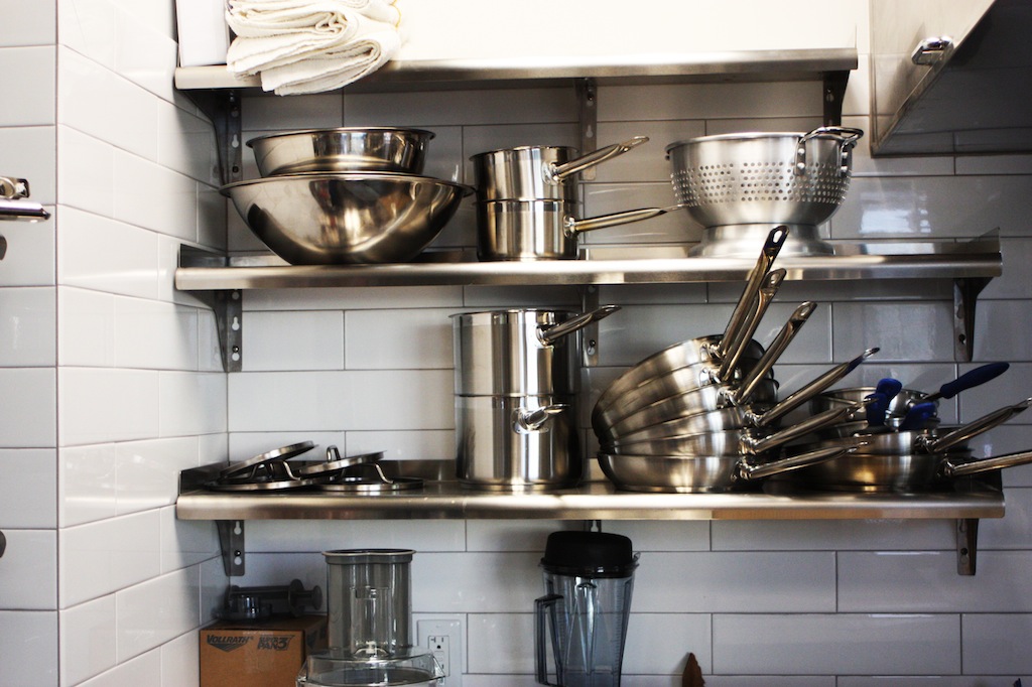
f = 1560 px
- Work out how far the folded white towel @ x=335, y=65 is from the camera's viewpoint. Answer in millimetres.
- I'd say 2289 millimetres.
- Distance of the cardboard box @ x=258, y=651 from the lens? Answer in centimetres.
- Close to 235.0 centimetres.
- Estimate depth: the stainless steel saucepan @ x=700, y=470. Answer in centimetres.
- Depth: 221.6 centimetres.
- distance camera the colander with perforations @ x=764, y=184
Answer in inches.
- Roughly 88.3 inches from the viewpoint.
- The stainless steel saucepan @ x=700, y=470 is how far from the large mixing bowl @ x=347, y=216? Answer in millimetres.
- That's roughly 626 millimetres.
